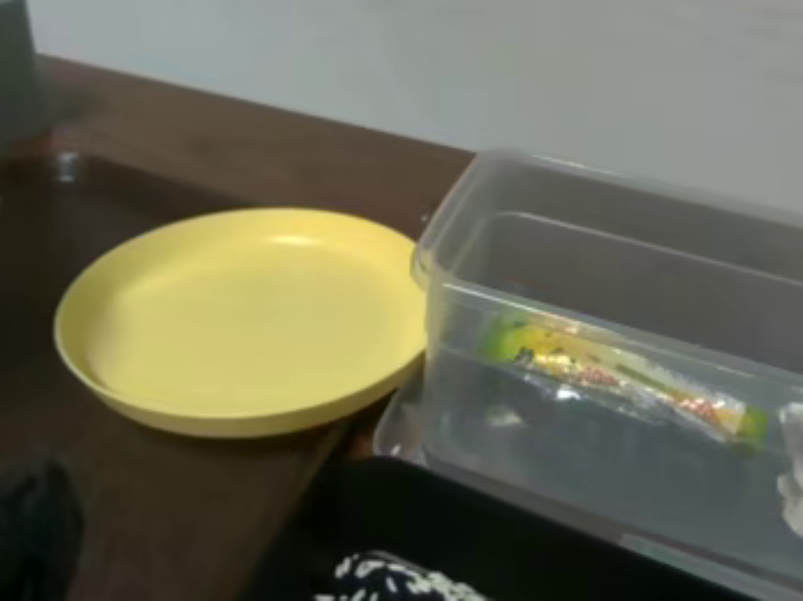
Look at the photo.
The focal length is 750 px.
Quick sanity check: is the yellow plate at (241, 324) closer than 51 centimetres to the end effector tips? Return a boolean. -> True
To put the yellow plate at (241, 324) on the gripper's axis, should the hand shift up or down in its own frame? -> Down
